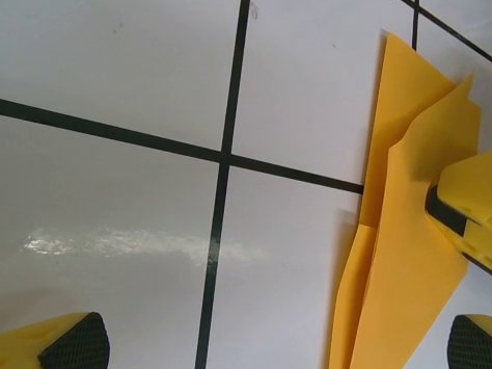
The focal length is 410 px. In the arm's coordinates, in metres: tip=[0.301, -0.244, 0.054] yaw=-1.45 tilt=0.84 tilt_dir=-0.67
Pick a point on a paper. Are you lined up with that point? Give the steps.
Paper: at (409, 243)
Where the gripper would land, going straight down: (189, 301)
Gap right in the picture ≈ 0.111 m
Gap up in the picture ≈ 0.015 m
Picture right, in the arm's axes = (cos(yaw), sin(yaw)) = (cos(-1.45), sin(-1.45)) = (0.121, -0.993)
Picture up, in the arm's axes = (-sin(yaw), cos(yaw)) = (0.993, 0.121)
Move = gap right × picture right + gap up × picture up = 0.111 × (0.121, -0.993) + 0.015 × (0.993, 0.121) = (0.028, -0.108) m
New position = tip + move = (0.301, -0.244) + (0.028, -0.108) = (0.329, -0.352) m
Distance to move = √(0.028² + (-0.108)²) = 0.112 m
Lined up (within 0.02 m)? 0.112 ≥ 0.02, so no
